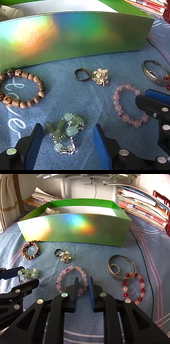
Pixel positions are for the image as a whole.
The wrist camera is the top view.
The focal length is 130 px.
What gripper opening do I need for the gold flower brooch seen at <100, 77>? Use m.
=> ~0.021 metres
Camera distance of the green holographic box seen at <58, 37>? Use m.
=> ~0.153 metres
